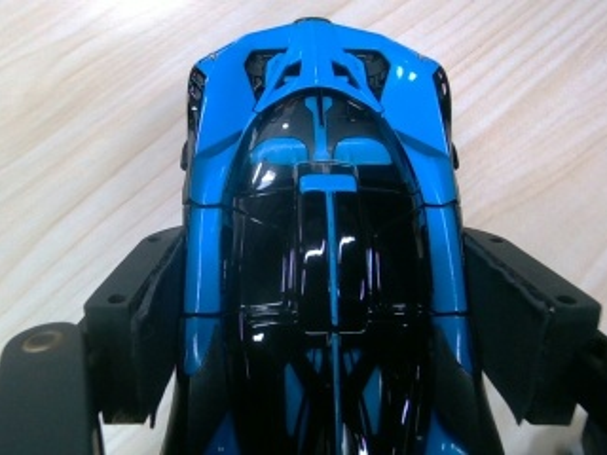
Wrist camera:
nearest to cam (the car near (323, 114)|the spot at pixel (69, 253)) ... The car near (323, 114)
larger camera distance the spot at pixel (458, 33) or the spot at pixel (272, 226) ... The spot at pixel (458, 33)
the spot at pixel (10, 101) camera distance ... 155 mm
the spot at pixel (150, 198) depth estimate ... 149 mm
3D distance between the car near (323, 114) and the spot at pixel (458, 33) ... 116 mm
